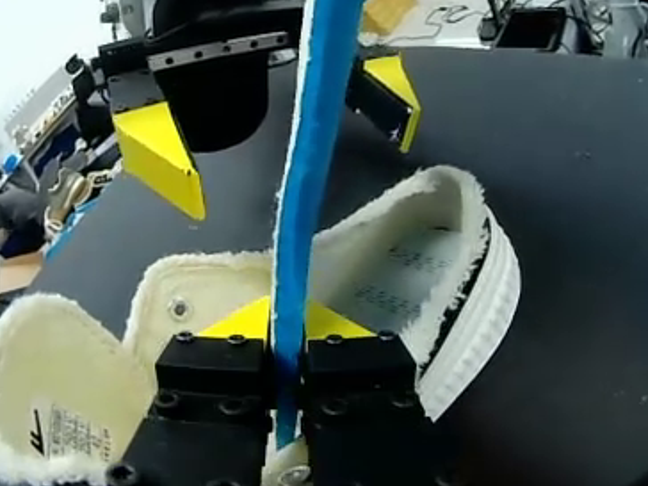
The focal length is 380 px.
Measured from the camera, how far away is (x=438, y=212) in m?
0.162

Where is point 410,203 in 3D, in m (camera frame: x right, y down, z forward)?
(0.038, -0.016, 0.163)

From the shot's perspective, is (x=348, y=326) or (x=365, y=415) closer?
(x=365, y=415)

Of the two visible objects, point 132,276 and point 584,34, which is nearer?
point 132,276

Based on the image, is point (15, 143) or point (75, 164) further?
point (15, 143)

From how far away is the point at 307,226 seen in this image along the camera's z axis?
0.258 feet

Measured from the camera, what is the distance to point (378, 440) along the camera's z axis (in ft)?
0.237

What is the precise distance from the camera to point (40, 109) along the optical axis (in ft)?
9.868

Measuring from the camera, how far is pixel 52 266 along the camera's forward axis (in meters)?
0.487

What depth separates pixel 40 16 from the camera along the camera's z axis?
2691 millimetres

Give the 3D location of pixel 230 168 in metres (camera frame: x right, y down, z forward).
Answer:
(-0.090, -0.071, 0.351)

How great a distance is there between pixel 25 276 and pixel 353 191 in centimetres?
134.9

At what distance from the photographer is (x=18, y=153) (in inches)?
117.42

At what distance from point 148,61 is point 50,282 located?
464mm

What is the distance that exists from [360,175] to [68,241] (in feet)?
1.647

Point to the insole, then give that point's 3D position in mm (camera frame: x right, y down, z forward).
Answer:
(317, 86), at (-1, -26, 59)

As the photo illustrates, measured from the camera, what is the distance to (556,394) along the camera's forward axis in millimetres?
124

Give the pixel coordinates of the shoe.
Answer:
(437, 266)

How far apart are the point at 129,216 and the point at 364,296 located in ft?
1.195
